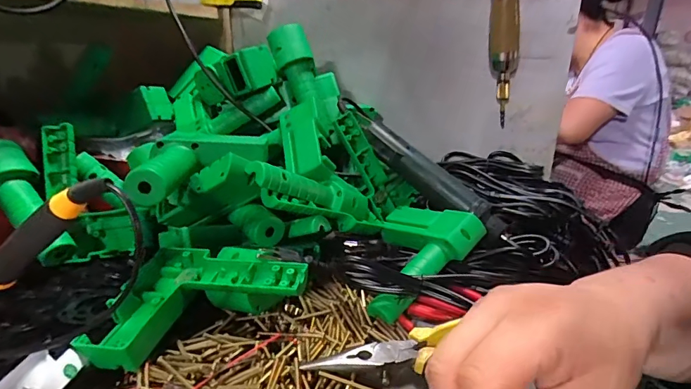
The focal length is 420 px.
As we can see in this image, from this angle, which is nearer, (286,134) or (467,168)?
(286,134)

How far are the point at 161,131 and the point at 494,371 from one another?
1.947 ft

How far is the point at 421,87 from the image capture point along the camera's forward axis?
29.21 inches

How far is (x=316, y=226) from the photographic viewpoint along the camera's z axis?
43.0cm

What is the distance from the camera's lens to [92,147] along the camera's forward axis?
575mm

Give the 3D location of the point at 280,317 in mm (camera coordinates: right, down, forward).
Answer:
(-59, 112, 386)

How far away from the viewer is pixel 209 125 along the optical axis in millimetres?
580

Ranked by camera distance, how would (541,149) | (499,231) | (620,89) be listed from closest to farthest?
(499,231) → (541,149) → (620,89)

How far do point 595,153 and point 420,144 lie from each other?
0.60m

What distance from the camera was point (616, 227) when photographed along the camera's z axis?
1160mm

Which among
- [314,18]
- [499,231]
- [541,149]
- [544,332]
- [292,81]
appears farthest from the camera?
[314,18]

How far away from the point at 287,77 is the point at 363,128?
133mm

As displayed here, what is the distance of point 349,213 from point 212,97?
0.939 feet

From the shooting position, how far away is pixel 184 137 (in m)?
0.46

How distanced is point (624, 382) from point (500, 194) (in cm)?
41.8

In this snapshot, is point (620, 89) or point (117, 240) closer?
point (117, 240)

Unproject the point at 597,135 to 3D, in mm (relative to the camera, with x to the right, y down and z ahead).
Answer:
(667, -155, 1082)

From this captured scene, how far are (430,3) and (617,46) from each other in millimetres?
800

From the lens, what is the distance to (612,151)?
1.10m

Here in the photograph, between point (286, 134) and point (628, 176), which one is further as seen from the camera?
point (628, 176)

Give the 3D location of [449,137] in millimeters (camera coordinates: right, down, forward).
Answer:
(201, -109, 807)

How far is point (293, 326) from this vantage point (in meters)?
0.37

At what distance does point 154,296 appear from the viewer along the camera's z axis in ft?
1.23
